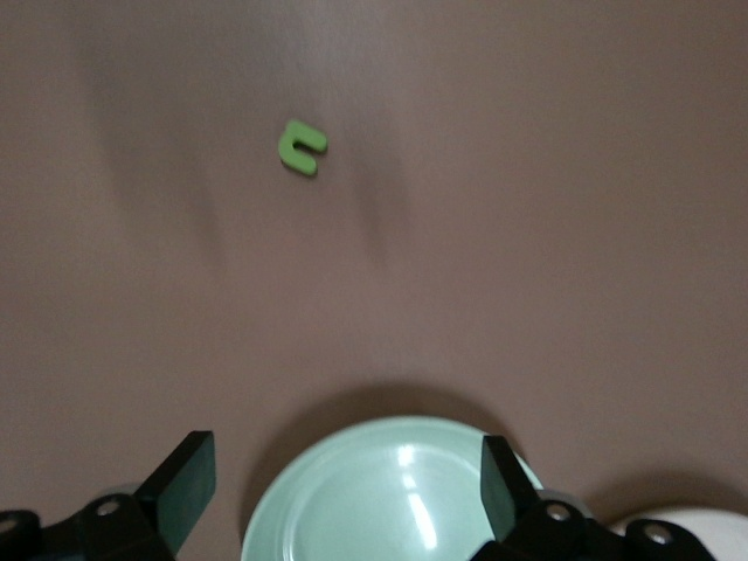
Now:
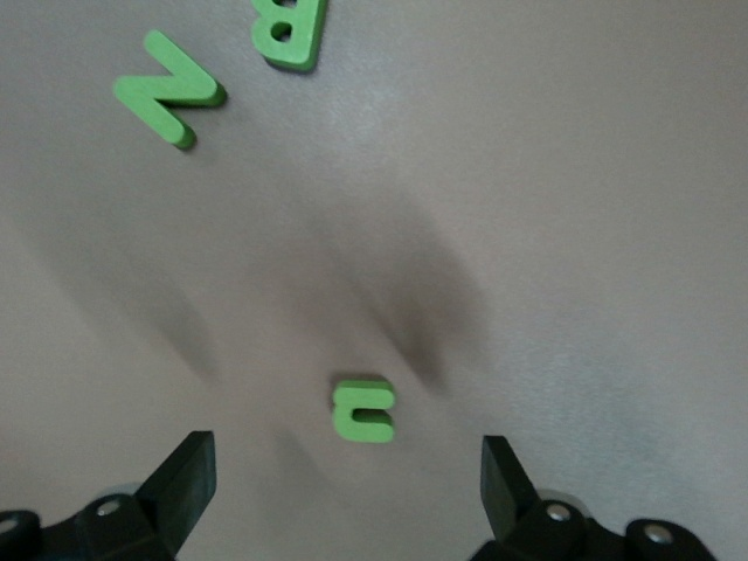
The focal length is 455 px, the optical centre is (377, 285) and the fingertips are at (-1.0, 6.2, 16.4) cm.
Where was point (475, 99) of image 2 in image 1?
out of view
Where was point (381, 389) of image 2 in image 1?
[320, 133]
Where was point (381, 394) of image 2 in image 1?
[319, 136]
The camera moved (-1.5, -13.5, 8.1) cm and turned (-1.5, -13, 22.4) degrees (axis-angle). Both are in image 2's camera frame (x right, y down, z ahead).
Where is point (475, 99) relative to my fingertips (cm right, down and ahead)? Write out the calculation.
Same point in image 1: out of view, so can't triangulate
Estimated depth ≈ 16.6 cm
Right of the camera = (x − centre x) × depth ÷ focal length = (475 − 377) × 16.6 ÷ 455 = 3.6 cm
Down from the camera = (y − centre y) × depth ÷ focal length = (99 − 285) × 16.6 ÷ 455 = -6.8 cm
Offset = (right, down, depth) − fingertips = (3.6, -6.8, 16.6) − (-1.0, 6.2, 16.4) = (4.6, -13.0, 0.2) cm
Would closing now pinch that exact spot? no
